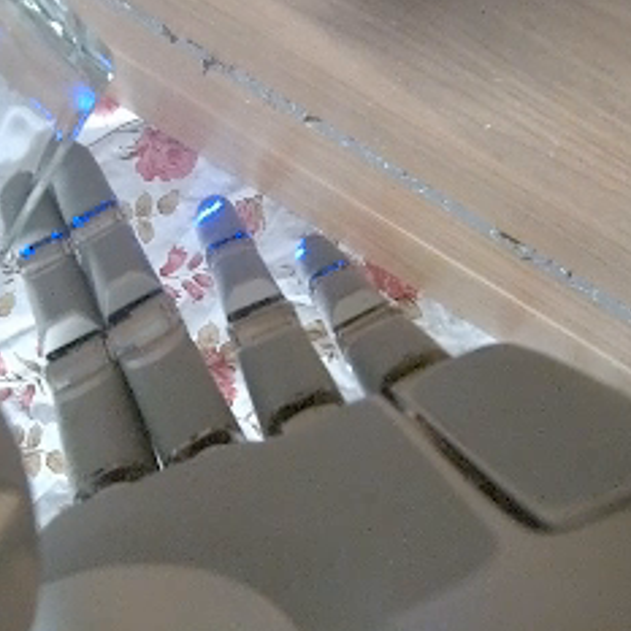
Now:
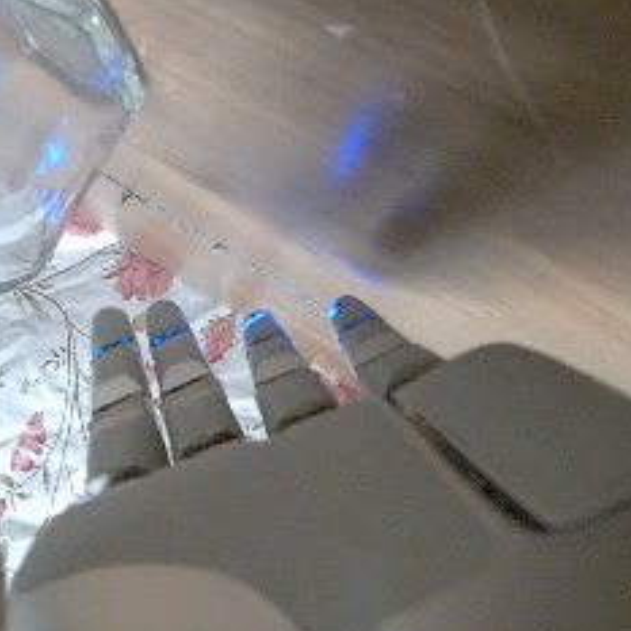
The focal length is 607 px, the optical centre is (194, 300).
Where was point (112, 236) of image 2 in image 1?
[128, 114]
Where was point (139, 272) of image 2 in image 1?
[160, 151]
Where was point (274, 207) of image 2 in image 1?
[458, 70]
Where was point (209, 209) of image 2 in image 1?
[337, 76]
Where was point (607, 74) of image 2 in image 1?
out of view
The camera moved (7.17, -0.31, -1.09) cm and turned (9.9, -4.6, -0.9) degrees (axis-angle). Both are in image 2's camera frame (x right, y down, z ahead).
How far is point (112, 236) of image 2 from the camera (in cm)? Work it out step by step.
In image 1: (128, 114)
Lens distortion: small, but non-square pixels can throw off triangulation
Depth ≈ 61.9 cm
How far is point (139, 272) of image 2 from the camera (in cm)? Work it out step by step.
In image 1: (160, 151)
Lens distortion: small, but non-square pixels can throw off triangulation
Depth ≈ 60.3 cm
